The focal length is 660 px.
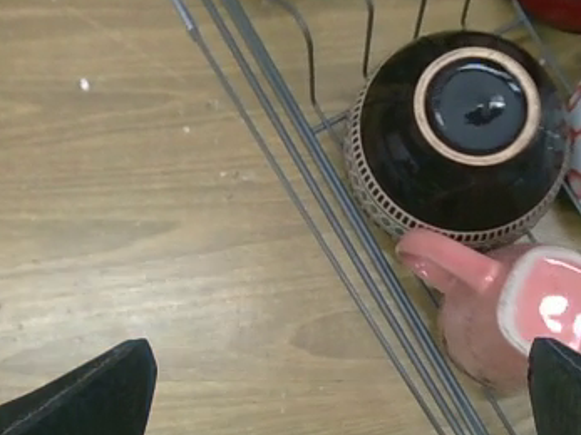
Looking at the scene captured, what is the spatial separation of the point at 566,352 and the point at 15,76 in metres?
0.360

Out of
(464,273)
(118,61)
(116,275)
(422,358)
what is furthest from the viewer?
(118,61)

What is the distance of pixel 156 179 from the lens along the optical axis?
376 mm

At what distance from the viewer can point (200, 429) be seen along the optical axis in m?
0.345

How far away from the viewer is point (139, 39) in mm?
394

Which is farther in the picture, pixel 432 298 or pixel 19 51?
pixel 19 51

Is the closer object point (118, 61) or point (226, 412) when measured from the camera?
point (226, 412)

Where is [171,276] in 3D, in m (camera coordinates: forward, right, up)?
(0.364, -0.063, -0.033)

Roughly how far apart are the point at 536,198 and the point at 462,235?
3.8 cm

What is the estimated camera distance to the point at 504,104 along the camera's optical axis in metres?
0.275

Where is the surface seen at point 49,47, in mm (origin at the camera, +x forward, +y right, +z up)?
(399, -136, 96)

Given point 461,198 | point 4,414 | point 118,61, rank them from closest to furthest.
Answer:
point 4,414 → point 461,198 → point 118,61

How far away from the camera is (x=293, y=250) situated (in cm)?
35.8

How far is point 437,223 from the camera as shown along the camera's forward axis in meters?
0.293

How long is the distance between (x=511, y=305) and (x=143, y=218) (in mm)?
216

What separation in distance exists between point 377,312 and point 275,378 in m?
0.065

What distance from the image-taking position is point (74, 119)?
15.29 inches

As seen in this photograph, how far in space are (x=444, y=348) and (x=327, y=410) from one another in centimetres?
7.0

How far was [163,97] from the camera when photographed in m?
0.385

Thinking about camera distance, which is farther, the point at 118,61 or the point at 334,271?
the point at 118,61

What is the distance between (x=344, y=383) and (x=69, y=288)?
158 millimetres

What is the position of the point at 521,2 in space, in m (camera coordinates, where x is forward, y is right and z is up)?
(0.348, 0.124, 0.115)

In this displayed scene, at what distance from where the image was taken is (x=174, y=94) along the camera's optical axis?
384mm
